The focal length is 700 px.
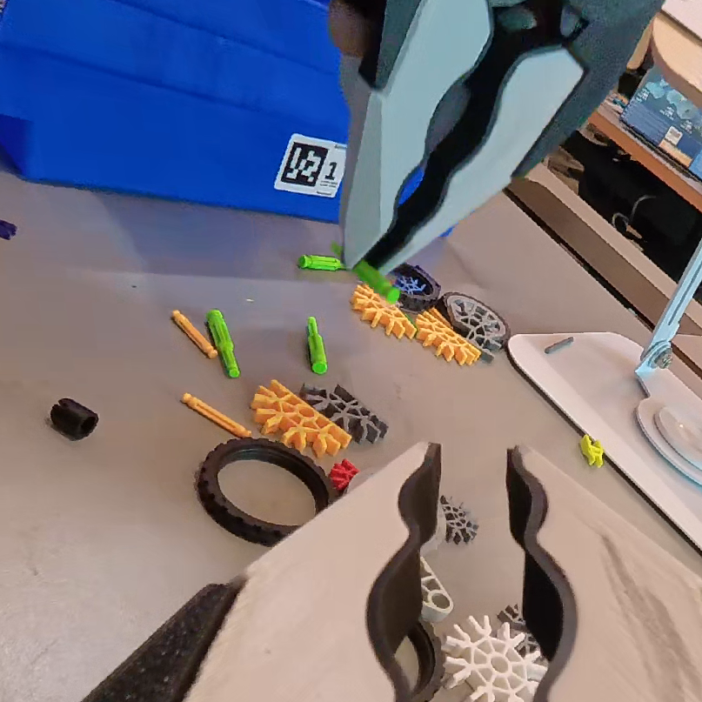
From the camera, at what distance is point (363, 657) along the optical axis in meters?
0.078

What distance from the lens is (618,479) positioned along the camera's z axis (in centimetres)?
33.9

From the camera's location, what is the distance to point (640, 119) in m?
2.078

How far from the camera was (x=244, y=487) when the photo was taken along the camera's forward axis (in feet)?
0.775

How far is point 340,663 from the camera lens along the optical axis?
7.8cm

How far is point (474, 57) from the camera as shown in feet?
0.801

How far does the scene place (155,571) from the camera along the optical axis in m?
0.196

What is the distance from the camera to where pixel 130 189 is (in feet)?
1.215

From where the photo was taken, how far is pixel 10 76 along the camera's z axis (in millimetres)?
313
